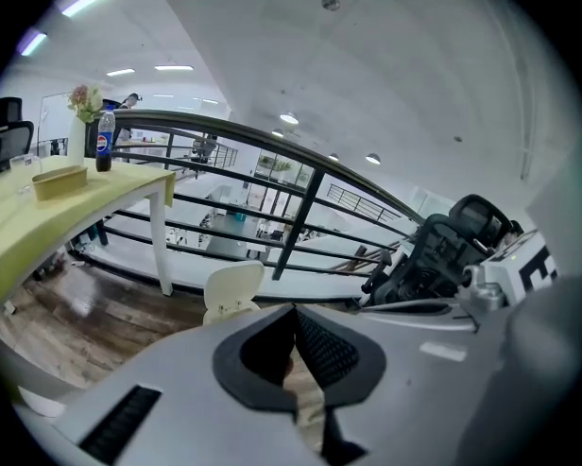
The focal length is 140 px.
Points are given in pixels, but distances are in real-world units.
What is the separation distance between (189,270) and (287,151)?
3.223ft

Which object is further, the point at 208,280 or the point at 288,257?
the point at 288,257

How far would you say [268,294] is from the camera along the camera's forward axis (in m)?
0.96

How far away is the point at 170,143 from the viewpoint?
139.1 centimetres

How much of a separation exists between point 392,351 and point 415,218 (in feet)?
5.08

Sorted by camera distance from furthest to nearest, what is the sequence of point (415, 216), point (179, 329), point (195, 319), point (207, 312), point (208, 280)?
point (415, 216) → point (195, 319) → point (179, 329) → point (207, 312) → point (208, 280)

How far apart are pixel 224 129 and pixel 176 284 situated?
3.079ft

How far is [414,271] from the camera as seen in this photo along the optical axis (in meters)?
0.62

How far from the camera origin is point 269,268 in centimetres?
117.2

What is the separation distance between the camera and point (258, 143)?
607mm

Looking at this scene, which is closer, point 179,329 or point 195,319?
point 179,329

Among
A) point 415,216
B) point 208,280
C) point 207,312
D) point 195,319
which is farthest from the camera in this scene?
point 415,216

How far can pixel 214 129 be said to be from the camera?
52.5 centimetres

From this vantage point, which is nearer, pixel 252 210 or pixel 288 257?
pixel 252 210

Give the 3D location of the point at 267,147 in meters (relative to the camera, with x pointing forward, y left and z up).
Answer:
(0.630, 0.111, 0.414)

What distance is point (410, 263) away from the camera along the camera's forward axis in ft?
2.00

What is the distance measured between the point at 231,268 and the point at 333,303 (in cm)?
112.3

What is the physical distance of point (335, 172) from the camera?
0.75m

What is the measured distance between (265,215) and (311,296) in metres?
0.72

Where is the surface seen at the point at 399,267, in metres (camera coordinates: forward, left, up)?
(1.073, -0.959, -0.306)

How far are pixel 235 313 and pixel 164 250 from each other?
1.687 feet

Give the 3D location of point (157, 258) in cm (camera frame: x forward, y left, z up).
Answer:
(58.0, 70.4, -13.2)

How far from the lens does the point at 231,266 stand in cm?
35.3
